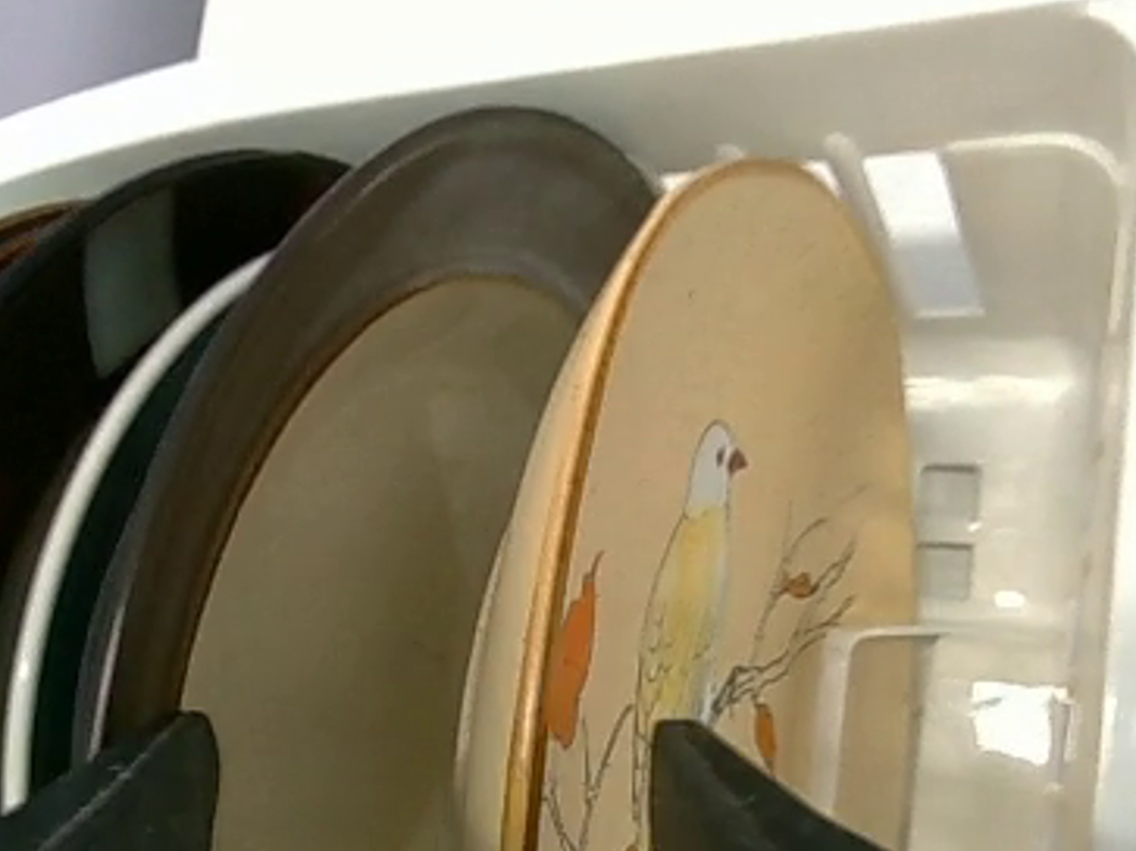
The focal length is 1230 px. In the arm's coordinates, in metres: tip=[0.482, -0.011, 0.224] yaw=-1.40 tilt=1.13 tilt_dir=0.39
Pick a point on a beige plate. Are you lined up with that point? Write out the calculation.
Beige plate: pixel (333, 646)
Where the gripper would land, going straight down: (774, 796)
Gap right in the picture ≈ -0.022 m
Gap up in the picture ≈ 0.015 m
Picture right, in the arm's axes = (cos(yaw), sin(yaw)) = (cos(-1.40), sin(-1.40)) = (0.170, -0.985)
Picture up, in the arm's axes = (-sin(yaw), cos(yaw)) = (0.985, 0.170)
Move = gap right * picture right + gap up * picture up = -0.022 * (0.170, -0.985) + 0.015 * (0.985, 0.170) = (0.011, 0.024) m
Target = tip + move = (0.482, -0.011) + (0.011, 0.024) = (0.493, 0.013) m
Length of the move = sqrt(0.011^2 + 0.024^2) = 0.026 m
Lined up (within 0.02 m)? 0.026 >= 0.02, so no
